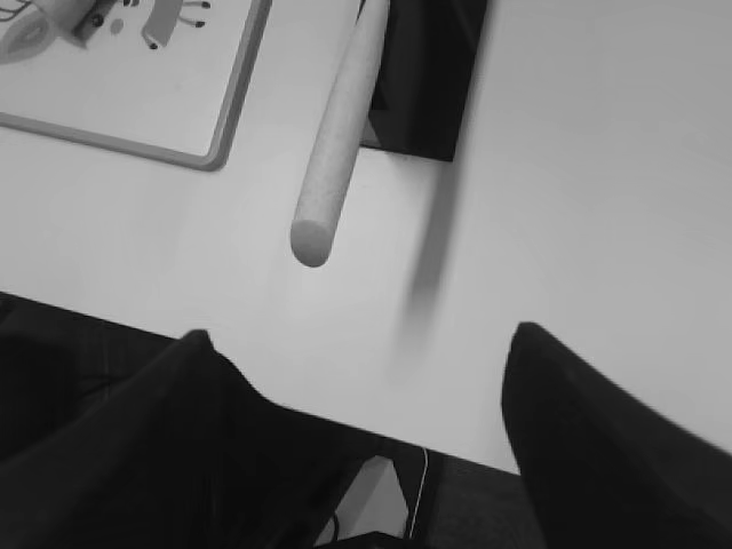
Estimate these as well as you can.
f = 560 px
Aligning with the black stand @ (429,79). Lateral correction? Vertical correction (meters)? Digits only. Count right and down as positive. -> [0.051, -0.022]
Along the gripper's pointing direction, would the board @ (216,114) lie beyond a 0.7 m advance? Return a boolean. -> false
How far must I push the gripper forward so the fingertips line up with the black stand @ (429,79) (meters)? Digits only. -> 0.296
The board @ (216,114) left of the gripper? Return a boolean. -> true
